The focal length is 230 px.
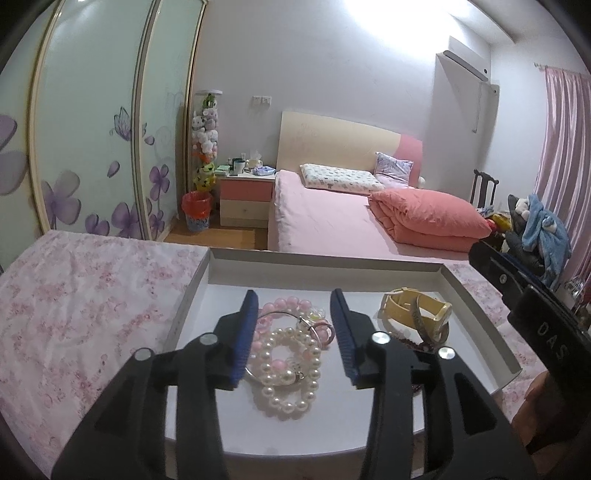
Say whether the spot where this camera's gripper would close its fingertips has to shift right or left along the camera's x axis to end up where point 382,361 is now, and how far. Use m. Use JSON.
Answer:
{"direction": "right", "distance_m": 0.030}

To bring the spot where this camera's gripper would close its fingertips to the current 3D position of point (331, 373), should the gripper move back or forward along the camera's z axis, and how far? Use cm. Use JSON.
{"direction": "forward", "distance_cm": 3.6}

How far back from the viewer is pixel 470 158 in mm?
2124

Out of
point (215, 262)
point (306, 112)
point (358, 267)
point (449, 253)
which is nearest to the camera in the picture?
point (215, 262)

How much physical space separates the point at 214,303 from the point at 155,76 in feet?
5.316

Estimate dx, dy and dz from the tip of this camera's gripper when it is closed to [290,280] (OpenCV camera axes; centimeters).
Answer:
(-0.5, 1.2, 13.2)

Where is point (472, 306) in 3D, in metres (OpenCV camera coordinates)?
(0.229, 0.084, 0.216)

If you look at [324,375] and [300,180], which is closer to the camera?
[324,375]

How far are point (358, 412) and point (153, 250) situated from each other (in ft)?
1.043

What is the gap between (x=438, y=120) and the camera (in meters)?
1.902

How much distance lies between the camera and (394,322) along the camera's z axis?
225mm

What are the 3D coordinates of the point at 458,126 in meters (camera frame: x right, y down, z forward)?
(1.967, -1.368, 1.931)

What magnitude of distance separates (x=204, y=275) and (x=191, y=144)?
2002mm

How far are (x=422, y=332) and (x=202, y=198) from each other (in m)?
1.937

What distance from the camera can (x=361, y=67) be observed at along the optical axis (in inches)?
64.46

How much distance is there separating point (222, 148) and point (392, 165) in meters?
1.617

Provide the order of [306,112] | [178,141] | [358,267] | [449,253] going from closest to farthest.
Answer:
[358,267]
[449,253]
[178,141]
[306,112]

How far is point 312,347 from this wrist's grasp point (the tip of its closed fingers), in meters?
0.078

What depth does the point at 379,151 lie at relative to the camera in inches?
77.95

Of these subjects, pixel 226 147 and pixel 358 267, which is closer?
pixel 358 267

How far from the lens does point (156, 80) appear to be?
1020mm

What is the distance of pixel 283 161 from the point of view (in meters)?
1.971

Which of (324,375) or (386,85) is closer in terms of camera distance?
(324,375)

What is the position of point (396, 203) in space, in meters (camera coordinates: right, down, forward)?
(0.555, -0.206, 1.143)

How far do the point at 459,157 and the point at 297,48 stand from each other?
7.265ft

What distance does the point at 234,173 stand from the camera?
5.788 ft

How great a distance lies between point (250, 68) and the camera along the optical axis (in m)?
1.582
